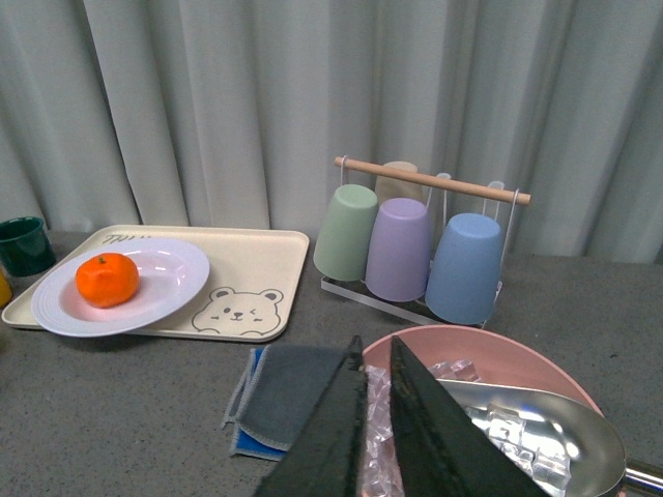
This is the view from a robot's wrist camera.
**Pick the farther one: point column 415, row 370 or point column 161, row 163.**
point column 161, row 163

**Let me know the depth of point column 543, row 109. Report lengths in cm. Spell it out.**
sixty-two centimetres

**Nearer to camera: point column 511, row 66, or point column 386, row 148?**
point column 511, row 66

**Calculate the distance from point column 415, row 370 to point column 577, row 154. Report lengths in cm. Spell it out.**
sixty-six centimetres

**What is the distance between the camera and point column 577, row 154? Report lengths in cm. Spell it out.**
sixty-two centimetres

